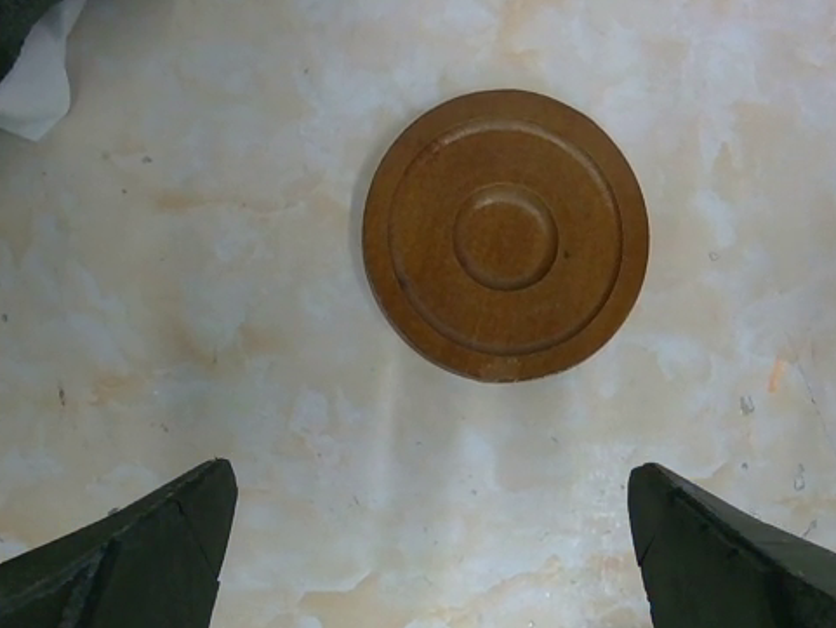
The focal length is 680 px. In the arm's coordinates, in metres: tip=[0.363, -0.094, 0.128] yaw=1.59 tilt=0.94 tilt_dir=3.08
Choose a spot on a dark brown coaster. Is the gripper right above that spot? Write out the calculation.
Dark brown coaster: pixel (510, 237)
Where the gripper would land: (404, 462)
Error right in the image: about 0.040 m
Error up in the image: about 0.085 m
Image right, in the arm's axes = (cos(yaw), sin(yaw)) = (cos(1.59), sin(1.59)) = (-0.019, 1.000)
Image up, in the arm's axes = (-sin(yaw), cos(yaw)) = (-1.000, -0.019)
Move = error right * image right + error up * image up = 0.040 * (-0.019, 1.000) + 0.085 * (-1.000, -0.019) = (-0.086, 0.038) m
New position = tip + move = (0.363, -0.094) + (-0.086, 0.038) = (0.277, -0.056) m
Distance to move = sqrt((-0.086)^2 + 0.038^2) = 0.094 m
Lined up (within 0.02 m)? 0.094 >= 0.02, so no
